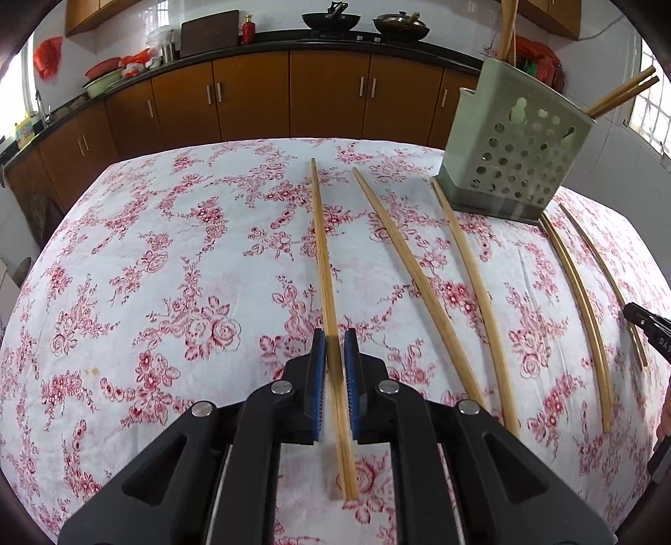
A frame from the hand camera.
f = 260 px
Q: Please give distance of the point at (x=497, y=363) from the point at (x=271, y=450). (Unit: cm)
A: 12.9 cm.
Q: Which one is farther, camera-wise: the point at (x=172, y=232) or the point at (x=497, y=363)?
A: The point at (x=172, y=232).
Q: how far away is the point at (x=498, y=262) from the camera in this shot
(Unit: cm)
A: 17.4 cm.
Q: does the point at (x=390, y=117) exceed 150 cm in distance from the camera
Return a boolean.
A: False
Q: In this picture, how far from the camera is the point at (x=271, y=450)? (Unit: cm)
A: 5.1 cm.
